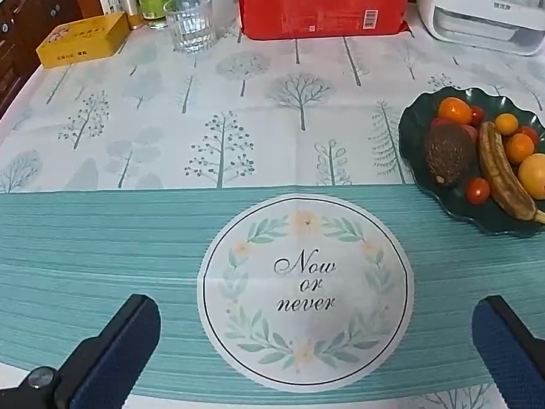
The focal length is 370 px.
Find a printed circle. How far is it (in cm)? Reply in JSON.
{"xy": [305, 290], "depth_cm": 34.1}
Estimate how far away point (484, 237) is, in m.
0.375
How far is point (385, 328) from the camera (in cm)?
31.8
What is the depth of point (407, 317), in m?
0.324
